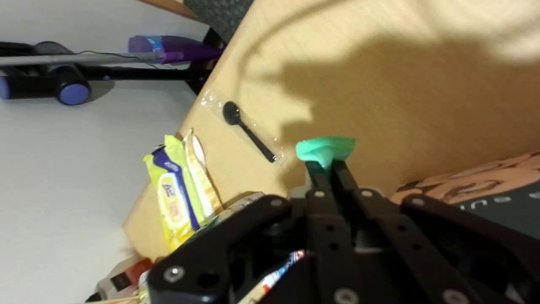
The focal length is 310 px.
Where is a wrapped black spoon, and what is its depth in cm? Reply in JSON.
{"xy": [253, 137], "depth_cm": 53.7}
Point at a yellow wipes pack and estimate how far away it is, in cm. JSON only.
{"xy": [172, 198], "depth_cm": 64.0}
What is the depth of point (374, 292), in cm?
8.0
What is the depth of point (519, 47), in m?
0.331
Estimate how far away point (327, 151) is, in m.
0.166
